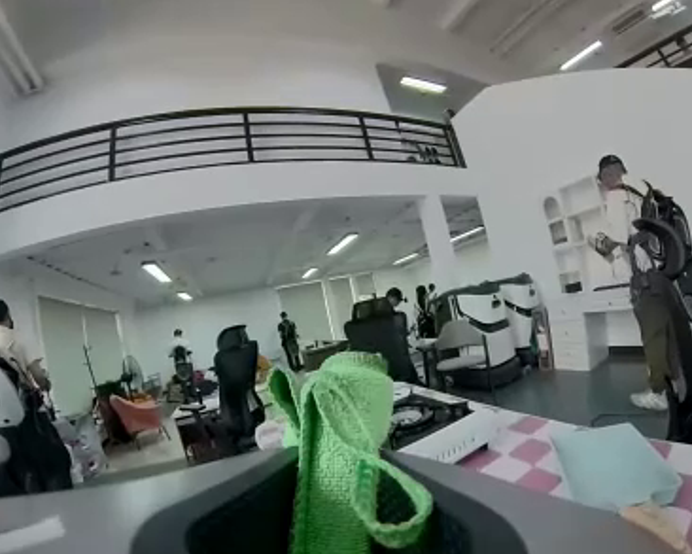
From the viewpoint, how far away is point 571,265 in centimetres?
273.2

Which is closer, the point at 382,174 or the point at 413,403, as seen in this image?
the point at 413,403

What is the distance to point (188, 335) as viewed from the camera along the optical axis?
6.044 meters

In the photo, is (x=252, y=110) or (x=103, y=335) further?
(x=103, y=335)

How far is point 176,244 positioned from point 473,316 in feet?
13.017

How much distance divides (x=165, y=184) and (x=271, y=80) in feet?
7.154

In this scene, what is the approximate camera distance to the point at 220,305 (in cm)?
638.3

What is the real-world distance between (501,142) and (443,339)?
2707 mm

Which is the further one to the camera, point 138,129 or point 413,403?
point 138,129

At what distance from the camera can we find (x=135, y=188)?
238.3cm

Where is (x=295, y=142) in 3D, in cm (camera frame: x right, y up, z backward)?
(-60.3, 166.0, -336.9)

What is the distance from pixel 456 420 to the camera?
1.632 ft

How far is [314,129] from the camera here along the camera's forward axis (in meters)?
3.515

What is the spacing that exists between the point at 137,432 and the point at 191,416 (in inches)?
91.86

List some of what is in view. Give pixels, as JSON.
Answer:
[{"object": "green cloth", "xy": [324, 473]}]

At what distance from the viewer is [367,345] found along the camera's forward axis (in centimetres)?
219.5

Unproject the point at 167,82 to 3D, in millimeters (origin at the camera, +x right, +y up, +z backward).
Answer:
(-2244, 2572, -2981)

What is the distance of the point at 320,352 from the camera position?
559.3cm
